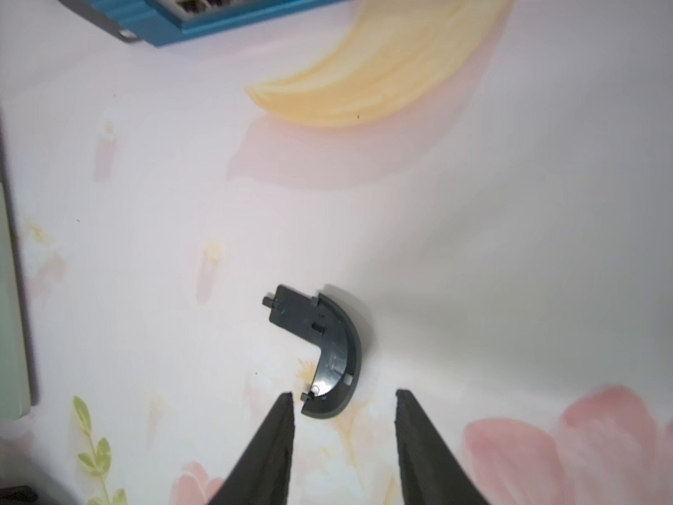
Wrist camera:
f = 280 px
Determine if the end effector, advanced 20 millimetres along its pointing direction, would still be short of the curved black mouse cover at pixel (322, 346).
Yes.
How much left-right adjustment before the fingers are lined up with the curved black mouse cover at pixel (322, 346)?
11 millimetres to the left.
